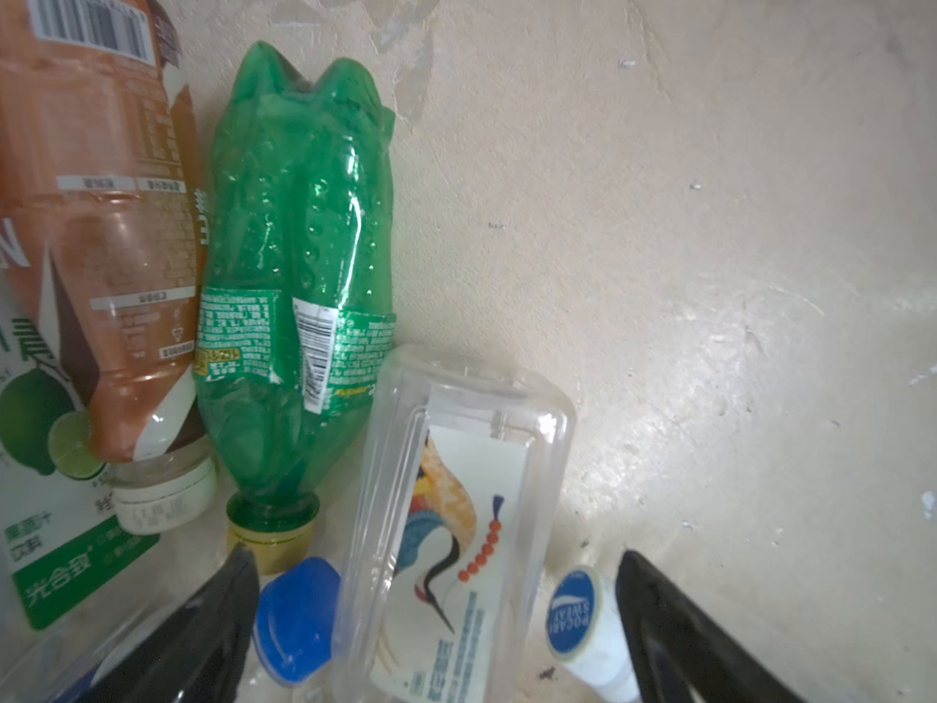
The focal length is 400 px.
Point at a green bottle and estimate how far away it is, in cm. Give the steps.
Position in the image: (297, 245)
Opposite edges: (277, 532), (318, 80)
Apparent size = √((318 − 277)² + (532 − 80)²) = 454 px
Real size ≈ 13.7 cm
Distance from the camera = focal length × real size / apparent size = 400 × 13.7 / 454 = 12.1 cm
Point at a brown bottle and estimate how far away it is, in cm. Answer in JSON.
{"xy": [88, 214], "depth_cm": 11.1}
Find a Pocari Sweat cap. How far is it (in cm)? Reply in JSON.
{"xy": [575, 612], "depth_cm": 13.0}
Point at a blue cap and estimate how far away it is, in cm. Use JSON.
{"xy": [297, 618], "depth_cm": 12.5}
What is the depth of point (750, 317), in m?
0.159
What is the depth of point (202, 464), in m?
0.148
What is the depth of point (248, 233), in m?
0.124
